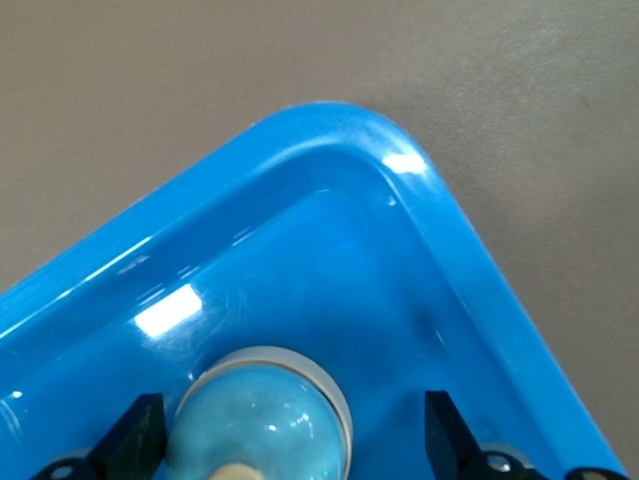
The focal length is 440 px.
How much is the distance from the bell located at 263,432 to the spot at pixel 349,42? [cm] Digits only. 13.6
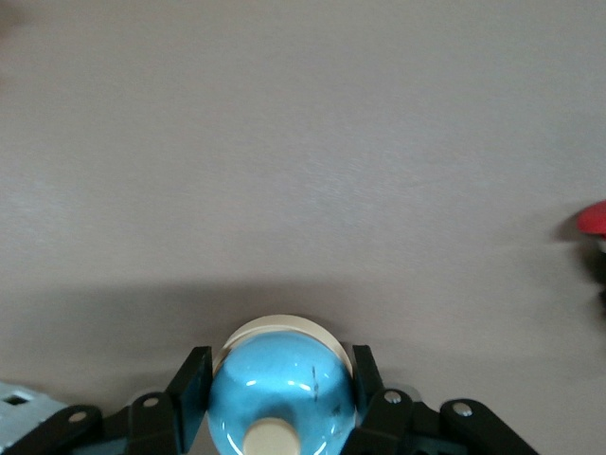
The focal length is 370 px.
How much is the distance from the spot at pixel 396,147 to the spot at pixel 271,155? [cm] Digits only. 5.9
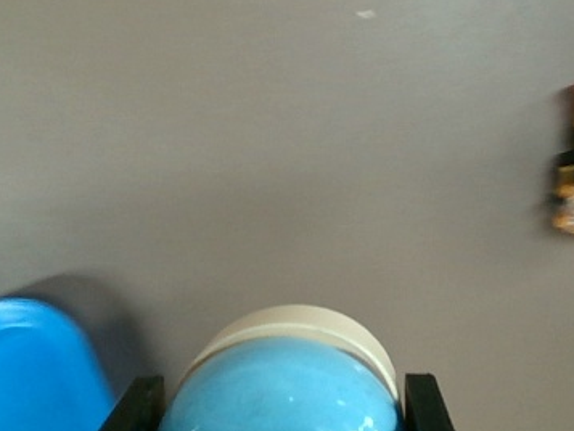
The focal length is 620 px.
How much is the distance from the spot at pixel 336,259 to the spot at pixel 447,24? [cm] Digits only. 13.6
